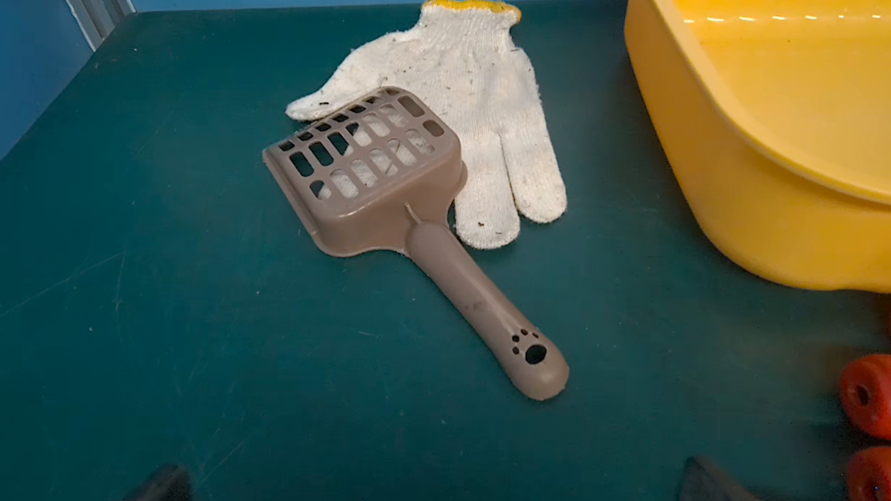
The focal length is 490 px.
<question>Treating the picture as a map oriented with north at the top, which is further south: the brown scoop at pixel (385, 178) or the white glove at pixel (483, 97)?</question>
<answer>The brown scoop</answer>
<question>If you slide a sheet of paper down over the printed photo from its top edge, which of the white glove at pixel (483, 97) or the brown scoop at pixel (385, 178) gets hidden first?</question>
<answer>The white glove</answer>
